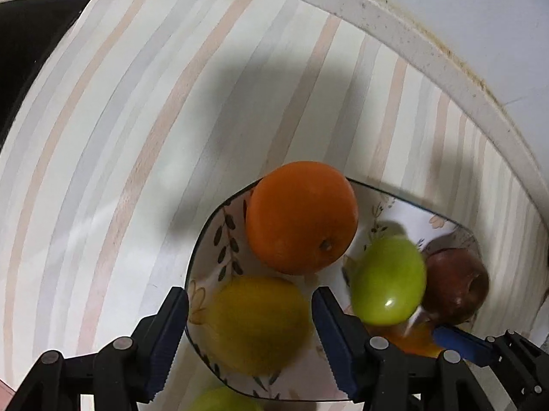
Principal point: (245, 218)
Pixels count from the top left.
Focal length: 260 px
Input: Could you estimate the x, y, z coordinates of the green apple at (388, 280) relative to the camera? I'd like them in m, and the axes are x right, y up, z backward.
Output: (0.081, -0.034, -0.135)
